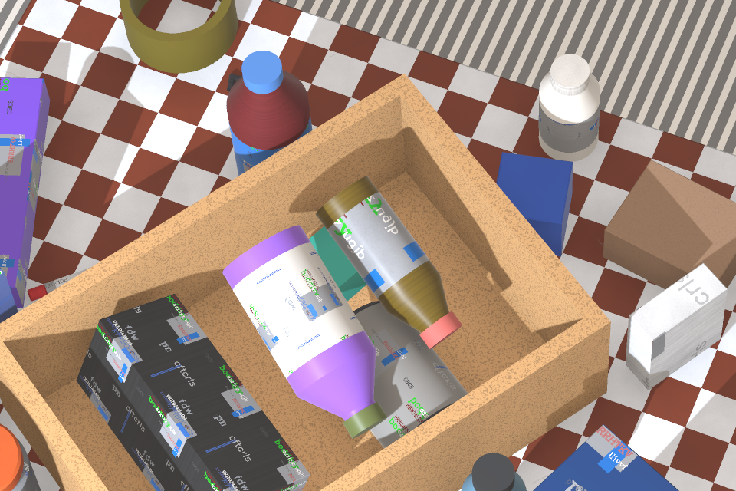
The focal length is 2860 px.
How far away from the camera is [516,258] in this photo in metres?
2.134

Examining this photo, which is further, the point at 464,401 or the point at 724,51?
the point at 724,51

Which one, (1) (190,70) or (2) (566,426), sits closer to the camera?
(2) (566,426)

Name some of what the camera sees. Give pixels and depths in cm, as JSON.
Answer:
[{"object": "bottle", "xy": [569, 110], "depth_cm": 220.2}]

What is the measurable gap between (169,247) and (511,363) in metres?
0.278

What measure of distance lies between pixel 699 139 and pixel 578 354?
0.968 meters

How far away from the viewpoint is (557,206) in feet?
7.168

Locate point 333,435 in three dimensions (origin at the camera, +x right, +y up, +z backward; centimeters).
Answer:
(-2.6, -14.3, -216.1)

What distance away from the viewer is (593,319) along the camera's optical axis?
81.34 inches

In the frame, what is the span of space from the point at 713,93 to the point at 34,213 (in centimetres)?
100.0

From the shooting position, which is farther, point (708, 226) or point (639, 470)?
point (708, 226)

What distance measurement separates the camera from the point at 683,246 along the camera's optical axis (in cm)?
217.4

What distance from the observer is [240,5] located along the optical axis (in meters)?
2.351

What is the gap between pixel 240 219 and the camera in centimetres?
216.0

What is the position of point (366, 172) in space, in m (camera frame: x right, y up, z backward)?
(-0.001, 0.057, -2.226)

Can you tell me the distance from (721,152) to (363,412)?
1.301 feet

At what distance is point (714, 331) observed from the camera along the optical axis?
2164 millimetres

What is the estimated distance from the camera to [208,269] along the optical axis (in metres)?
2.190
